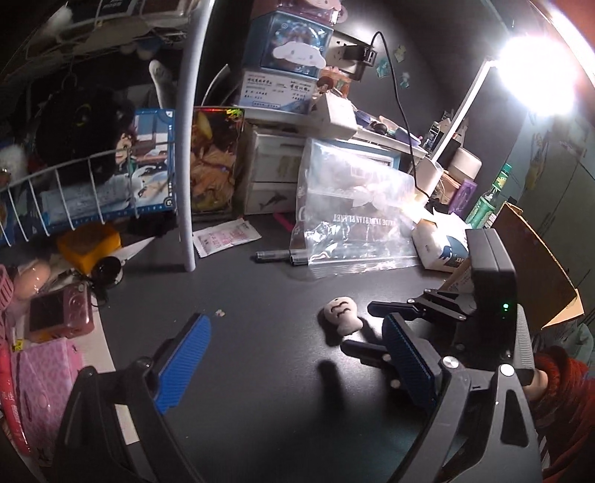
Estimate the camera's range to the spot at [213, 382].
approximately 160 millimetres

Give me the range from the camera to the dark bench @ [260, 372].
approximately 178 millimetres

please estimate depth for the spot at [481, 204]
approximately 413 millimetres

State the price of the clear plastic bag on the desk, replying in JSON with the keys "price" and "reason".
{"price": null, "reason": "The price can't be told from the photo."}

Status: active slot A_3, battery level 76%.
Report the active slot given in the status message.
The active slot is A_3.

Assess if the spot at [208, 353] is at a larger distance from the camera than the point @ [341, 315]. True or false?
false

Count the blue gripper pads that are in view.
Two blue pads

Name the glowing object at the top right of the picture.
A bright lamp

